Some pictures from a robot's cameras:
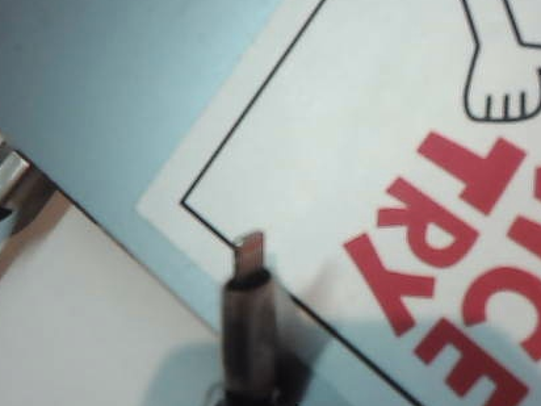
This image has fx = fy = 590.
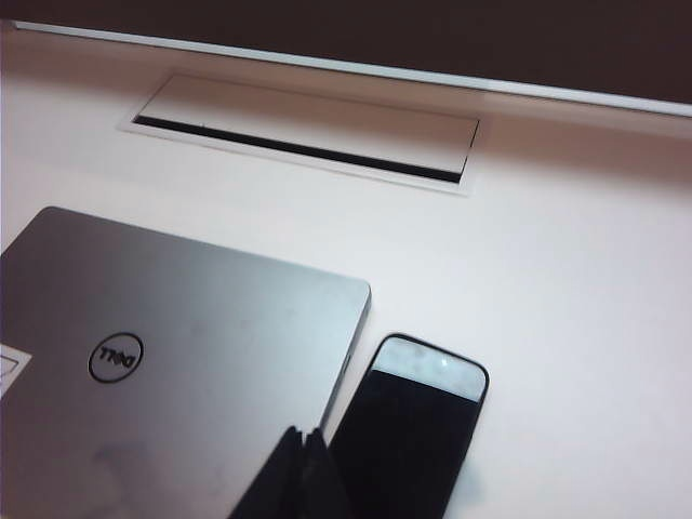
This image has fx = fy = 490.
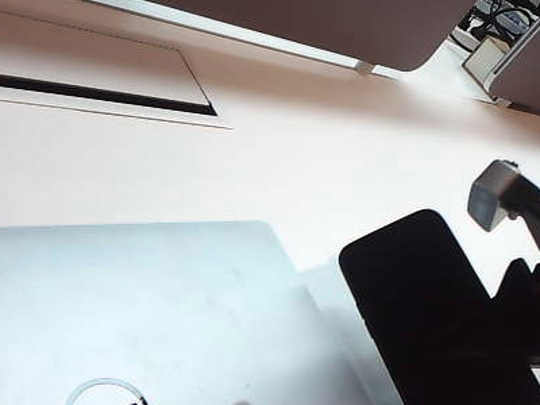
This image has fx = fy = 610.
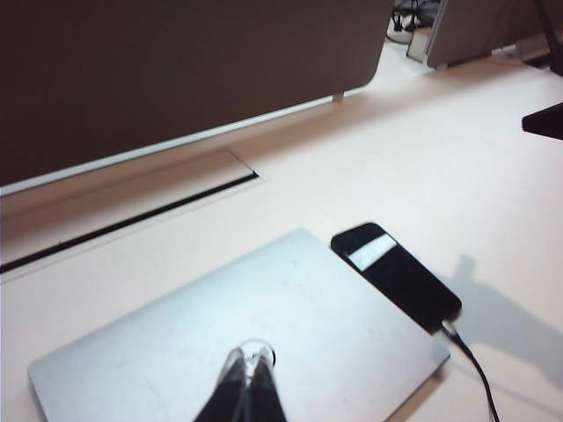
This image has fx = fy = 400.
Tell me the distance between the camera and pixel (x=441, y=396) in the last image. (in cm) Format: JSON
{"answer_cm": 38.2}

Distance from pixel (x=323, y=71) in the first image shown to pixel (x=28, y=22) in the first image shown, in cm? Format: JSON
{"answer_cm": 8.2}

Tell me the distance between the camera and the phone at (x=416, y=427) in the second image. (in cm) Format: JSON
{"answer_cm": 32.2}

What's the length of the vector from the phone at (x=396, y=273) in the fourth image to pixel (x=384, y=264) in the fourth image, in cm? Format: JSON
{"answer_cm": 1.9}

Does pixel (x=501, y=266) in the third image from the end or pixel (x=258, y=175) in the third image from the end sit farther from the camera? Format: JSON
{"answer": "pixel (x=258, y=175) in the third image from the end"}

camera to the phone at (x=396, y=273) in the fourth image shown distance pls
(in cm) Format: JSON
{"answer_cm": 48.4}

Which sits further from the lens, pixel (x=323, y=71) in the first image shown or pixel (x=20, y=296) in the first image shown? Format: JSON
{"answer": "pixel (x=20, y=296) in the first image shown"}

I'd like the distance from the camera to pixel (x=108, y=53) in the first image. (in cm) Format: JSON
{"answer_cm": 13.8}

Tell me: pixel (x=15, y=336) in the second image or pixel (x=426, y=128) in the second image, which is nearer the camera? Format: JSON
{"answer": "pixel (x=15, y=336) in the second image"}

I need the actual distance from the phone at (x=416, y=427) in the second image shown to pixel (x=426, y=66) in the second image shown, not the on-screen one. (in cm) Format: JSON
{"answer_cm": 37.1}

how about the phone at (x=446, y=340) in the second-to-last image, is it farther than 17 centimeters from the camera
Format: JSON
{"answer": true}

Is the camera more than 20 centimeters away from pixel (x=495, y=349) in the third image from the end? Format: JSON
{"answer": true}

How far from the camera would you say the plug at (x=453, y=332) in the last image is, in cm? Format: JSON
{"answer_cm": 43.9}

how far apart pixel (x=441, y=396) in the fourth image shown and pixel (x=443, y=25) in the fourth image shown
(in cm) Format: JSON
{"answer_cm": 85.6}

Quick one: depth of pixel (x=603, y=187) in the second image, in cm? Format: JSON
{"answer_cm": 43.9}

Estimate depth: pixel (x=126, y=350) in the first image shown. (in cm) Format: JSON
{"answer_cm": 14.2}

